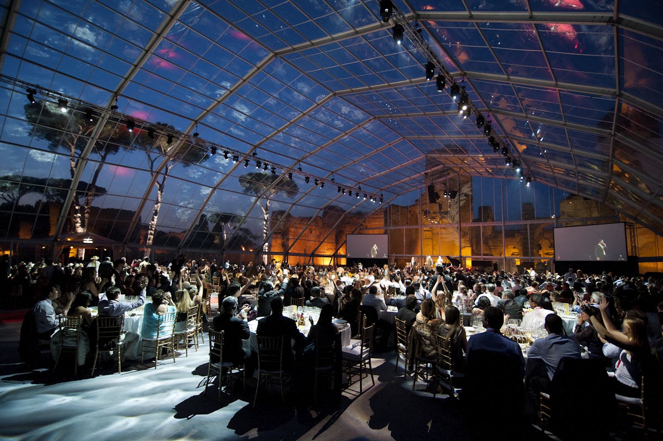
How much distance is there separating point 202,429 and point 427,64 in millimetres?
9167

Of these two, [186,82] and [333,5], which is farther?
[186,82]

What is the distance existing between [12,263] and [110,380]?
13110mm

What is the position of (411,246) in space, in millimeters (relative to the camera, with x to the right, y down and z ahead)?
(6184, 2033, 25500)

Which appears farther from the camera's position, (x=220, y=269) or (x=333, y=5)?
(x=220, y=269)

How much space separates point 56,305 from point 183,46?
8.08 m

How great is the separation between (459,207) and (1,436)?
23.9 meters

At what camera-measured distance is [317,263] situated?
1077 inches

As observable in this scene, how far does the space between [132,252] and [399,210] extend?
61.3 feet

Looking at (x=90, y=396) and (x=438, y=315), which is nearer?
(x=90, y=396)

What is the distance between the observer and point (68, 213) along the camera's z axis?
14266 millimetres

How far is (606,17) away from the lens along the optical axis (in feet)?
18.4

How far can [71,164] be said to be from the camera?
1335 centimetres

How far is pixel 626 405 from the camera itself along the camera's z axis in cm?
344

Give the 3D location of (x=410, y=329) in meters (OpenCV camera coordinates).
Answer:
(1.33, 1.85, 5.57)

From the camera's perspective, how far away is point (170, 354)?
6402mm

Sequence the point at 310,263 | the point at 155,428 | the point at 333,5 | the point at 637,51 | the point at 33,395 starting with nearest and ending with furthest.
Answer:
the point at 155,428 → the point at 33,395 → the point at 637,51 → the point at 333,5 → the point at 310,263

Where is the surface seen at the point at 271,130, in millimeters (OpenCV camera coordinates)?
(-2864, -4250, 15586)

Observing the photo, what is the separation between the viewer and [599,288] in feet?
29.6

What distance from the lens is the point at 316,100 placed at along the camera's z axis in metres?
13.9

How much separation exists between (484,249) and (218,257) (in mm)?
17772

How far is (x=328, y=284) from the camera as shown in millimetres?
11977

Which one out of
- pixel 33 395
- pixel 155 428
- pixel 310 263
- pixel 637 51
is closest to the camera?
pixel 155 428
